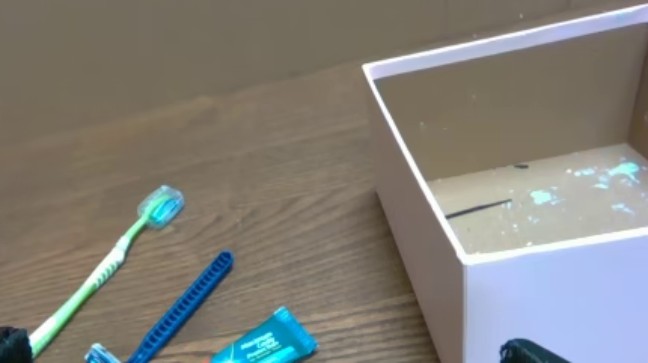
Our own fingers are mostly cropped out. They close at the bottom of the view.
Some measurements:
From the end effector fingertips to the box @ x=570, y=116 it is 0.34 m.
